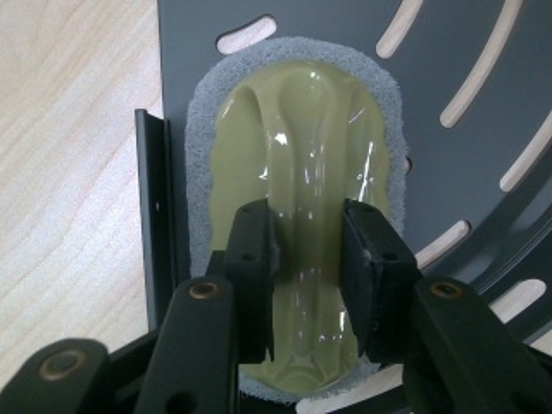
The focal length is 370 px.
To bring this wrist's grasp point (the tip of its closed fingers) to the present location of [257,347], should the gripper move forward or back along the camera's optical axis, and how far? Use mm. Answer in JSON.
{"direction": "back", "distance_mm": 35}

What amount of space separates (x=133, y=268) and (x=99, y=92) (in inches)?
2.94

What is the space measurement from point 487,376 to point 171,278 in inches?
4.89

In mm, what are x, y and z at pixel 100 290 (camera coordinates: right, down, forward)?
(-76, 37, 161)

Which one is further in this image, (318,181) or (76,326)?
(76,326)

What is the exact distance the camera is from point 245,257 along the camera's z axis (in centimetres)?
7.8

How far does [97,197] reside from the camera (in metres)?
0.15

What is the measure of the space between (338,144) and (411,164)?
0.08 metres

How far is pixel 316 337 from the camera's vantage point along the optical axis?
0.346ft

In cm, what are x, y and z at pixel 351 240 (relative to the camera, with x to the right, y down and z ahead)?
(1.8, 0.8, 9.1)

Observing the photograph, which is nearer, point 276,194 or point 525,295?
point 276,194

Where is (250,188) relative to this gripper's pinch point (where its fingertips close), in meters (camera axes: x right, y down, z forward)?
(-0.016, -0.012, 0.000)

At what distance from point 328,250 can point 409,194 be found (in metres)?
0.08

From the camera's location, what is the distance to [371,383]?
0.18m

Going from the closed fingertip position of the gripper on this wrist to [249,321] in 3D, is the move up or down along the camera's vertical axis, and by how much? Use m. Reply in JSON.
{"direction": "down", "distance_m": 0.017}

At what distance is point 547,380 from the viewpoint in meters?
0.05

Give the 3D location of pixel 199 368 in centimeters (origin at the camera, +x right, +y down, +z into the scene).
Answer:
(-1.1, 2.3, 5.3)

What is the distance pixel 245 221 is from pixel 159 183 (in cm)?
5.6

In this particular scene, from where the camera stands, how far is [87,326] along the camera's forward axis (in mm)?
163

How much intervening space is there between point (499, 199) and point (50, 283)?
201mm

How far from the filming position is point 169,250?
152 mm

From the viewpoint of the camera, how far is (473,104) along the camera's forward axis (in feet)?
0.53

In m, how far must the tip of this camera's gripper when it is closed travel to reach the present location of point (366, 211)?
0.02

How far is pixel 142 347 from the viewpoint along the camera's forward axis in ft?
0.22
